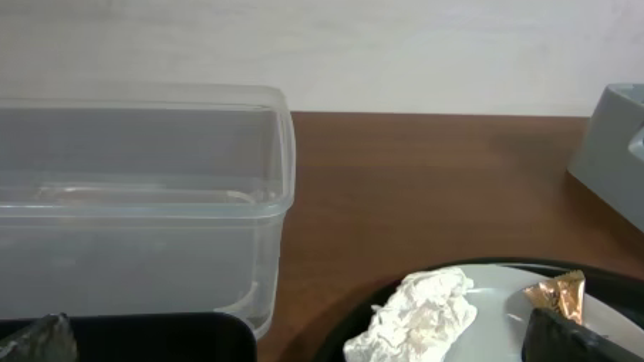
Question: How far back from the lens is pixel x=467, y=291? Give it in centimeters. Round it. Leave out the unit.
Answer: 32

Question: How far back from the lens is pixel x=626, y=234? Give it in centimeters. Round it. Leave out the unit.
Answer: 44

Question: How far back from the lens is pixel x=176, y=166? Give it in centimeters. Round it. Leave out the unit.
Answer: 43

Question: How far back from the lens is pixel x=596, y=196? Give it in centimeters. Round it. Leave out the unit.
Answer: 50

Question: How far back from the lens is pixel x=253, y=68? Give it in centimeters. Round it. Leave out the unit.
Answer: 59

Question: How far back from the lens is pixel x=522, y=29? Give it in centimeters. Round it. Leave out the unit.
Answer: 61

